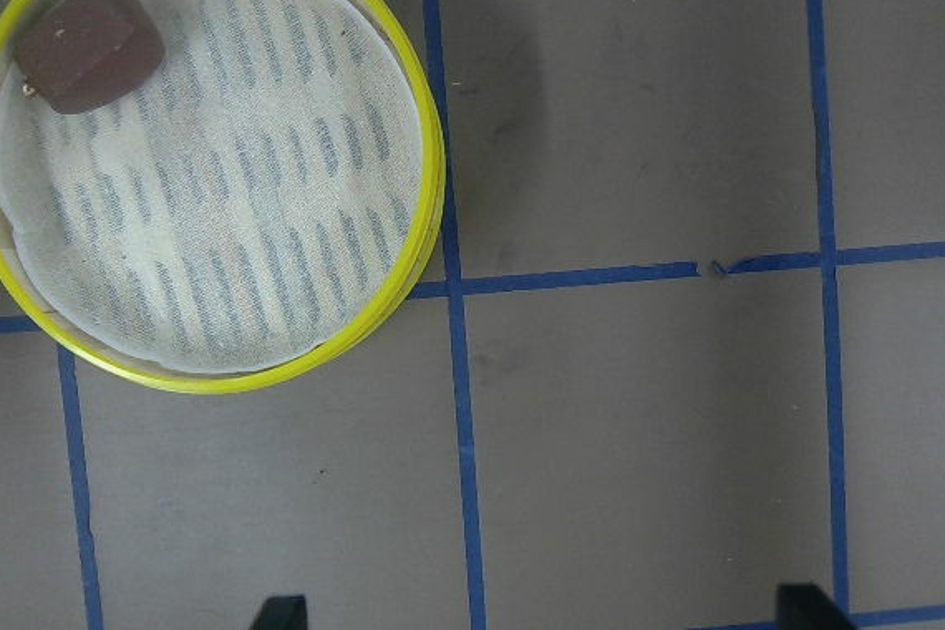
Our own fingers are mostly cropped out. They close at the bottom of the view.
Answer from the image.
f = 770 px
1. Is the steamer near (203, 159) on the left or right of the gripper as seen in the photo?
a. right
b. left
b.
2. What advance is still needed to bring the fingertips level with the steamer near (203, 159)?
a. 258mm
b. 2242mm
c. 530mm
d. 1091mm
a.
